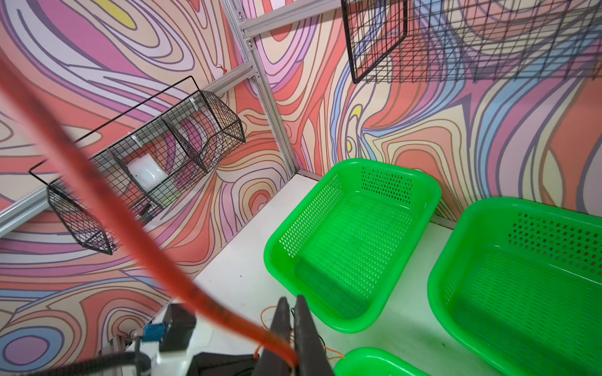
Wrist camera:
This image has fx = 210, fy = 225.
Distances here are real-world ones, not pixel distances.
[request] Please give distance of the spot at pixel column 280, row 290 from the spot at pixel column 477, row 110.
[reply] 516 mm
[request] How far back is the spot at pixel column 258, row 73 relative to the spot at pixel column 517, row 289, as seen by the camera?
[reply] 279 mm
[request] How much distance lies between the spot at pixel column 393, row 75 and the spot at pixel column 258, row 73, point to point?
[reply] 391 mm
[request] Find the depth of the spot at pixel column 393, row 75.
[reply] 414 mm
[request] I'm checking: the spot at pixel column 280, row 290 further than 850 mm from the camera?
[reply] no
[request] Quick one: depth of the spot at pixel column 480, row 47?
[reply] 310 mm
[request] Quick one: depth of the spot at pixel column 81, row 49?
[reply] 406 mm
